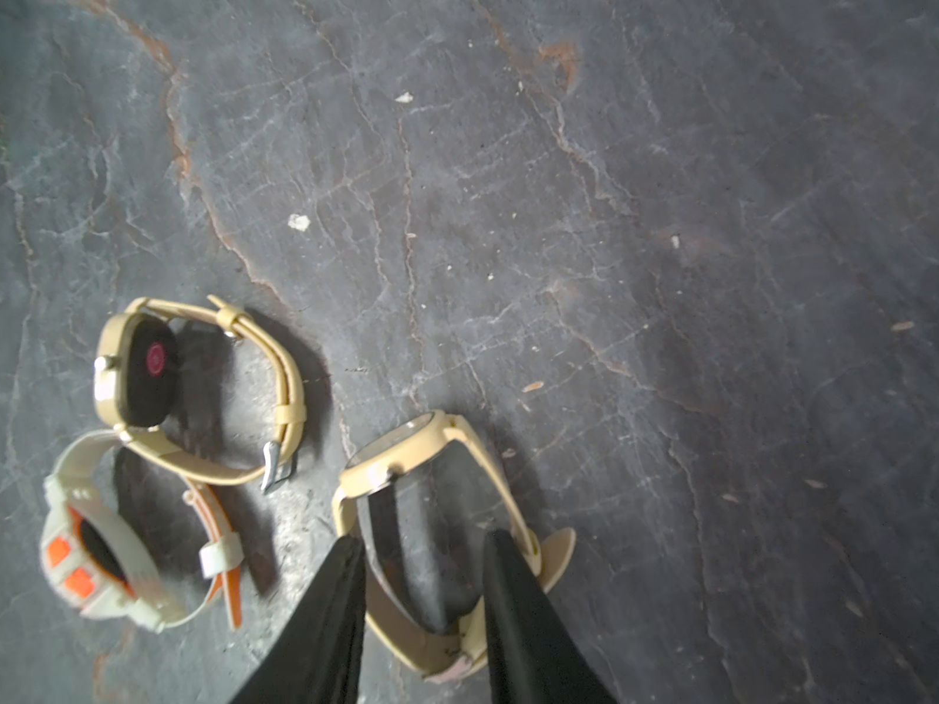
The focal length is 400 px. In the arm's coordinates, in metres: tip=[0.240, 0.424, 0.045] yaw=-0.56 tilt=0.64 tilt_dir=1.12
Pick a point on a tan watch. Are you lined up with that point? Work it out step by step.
Tan watch: at (137, 355)
Spot straight below the gripper: (430, 529)
Gap right in the picture ≈ -0.088 m
Gap up in the picture ≈ 0.050 m
Picture right, in the arm's axes = (cos(yaw), sin(yaw)) = (cos(-0.56), sin(-0.56)) = (0.847, -0.531)
Picture up, in the arm's axes = (-sin(yaw), cos(yaw)) = (0.531, 0.847)
Move = gap right × picture right + gap up × picture up = -0.088 × (0.847, -0.531) + 0.050 × (0.531, 0.847) = (-0.048, 0.089) m
Goal = tip + move = (0.240, 0.424) + (-0.048, 0.089) = (0.192, 0.513) m
Distance to move = √((-0.048)² + 0.089²) = 0.101 m
Lined up (within 0.02 m)? 0.101 ≥ 0.02, so no
